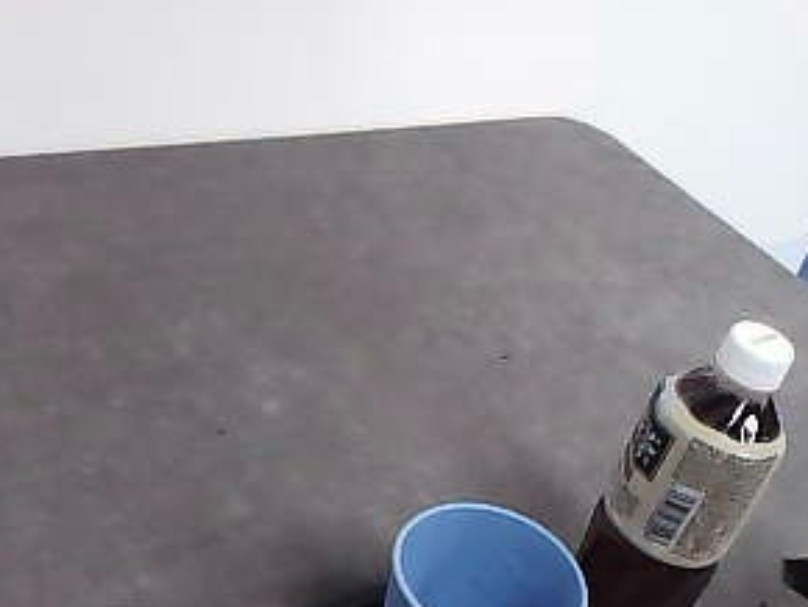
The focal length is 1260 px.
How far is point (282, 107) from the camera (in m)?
0.994
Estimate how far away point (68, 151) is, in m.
0.886
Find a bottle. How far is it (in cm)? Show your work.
Position in the image: (709, 441)
Opposite edges: (618, 481), (731, 541)
Apparent size = sqrt((731 - 618)^2 + (541 - 481)^2) = 128 px
Physical size: about 6.0 cm
Distance from the camera = focal length * physical size / apparent size = 1260 * 6.0 / 128 = 59.1 cm
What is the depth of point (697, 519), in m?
0.571
